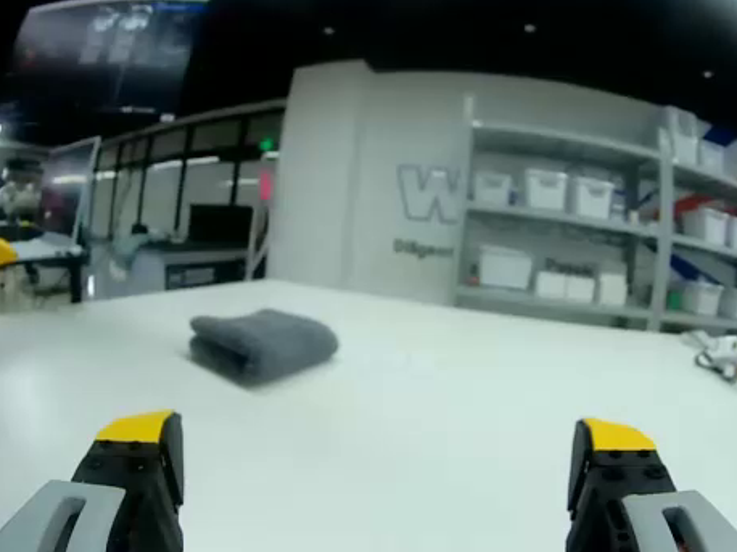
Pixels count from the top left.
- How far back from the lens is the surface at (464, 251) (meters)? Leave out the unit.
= 2.375
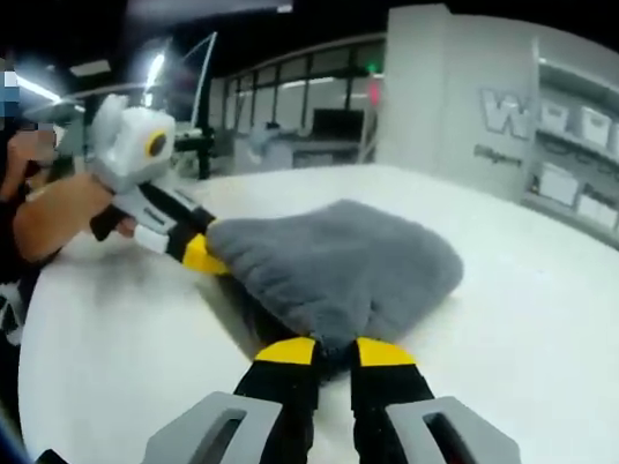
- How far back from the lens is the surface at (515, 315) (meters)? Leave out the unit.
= 0.184
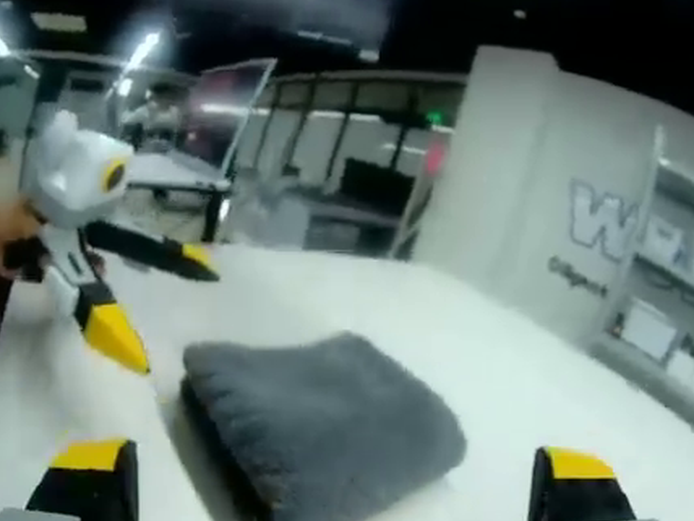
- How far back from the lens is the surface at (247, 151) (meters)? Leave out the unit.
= 5.784
